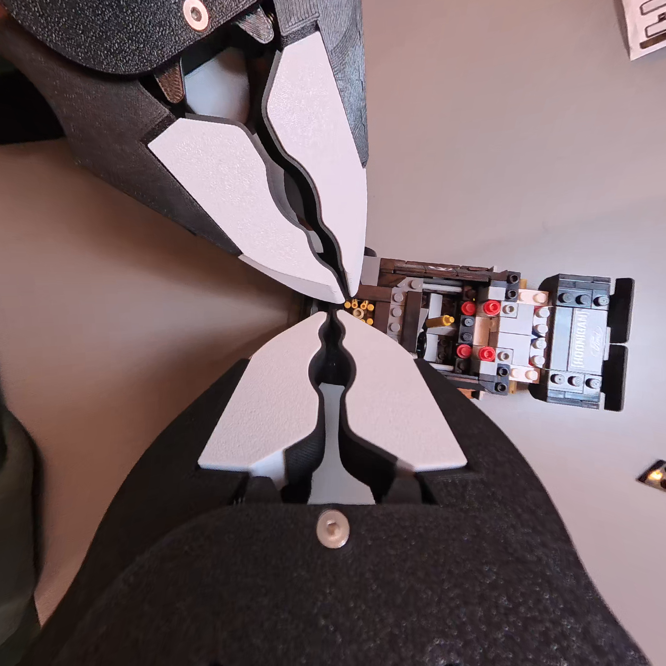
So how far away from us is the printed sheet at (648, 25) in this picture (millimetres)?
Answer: 163 millimetres.
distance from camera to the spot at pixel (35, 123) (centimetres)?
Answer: 19 centimetres.
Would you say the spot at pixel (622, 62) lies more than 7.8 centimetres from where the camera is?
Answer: Yes.
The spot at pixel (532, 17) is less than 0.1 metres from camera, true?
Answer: No.
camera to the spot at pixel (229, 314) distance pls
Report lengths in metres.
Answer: 0.18 metres.
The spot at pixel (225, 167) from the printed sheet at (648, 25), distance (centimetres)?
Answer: 26 centimetres.
